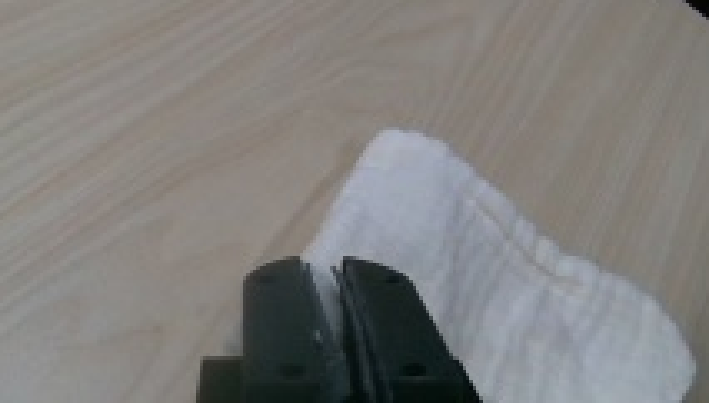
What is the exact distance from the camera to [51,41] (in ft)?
0.766

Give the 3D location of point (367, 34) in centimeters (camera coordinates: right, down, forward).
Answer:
(0.4, -7.0, 31.8)

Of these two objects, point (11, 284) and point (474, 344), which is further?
point (474, 344)

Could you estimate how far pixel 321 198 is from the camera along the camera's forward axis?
24.7 cm

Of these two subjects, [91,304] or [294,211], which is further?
[294,211]

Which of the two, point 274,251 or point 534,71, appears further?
point 534,71

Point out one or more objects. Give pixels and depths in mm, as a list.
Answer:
- white fabric (514, 308): 226 mm

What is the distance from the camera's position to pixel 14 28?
9.05 inches

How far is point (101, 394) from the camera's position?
17.1 cm

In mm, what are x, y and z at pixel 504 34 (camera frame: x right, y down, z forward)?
(70, -79, 369)

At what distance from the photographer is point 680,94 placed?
16.36 inches

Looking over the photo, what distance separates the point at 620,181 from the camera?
1.109 ft

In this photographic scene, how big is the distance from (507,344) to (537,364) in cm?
1.1

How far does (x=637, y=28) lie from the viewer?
1.447 ft

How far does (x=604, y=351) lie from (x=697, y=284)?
0.361 feet

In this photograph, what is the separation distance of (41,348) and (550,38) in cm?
30.3

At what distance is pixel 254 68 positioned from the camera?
272mm

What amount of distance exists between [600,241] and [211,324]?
175 mm
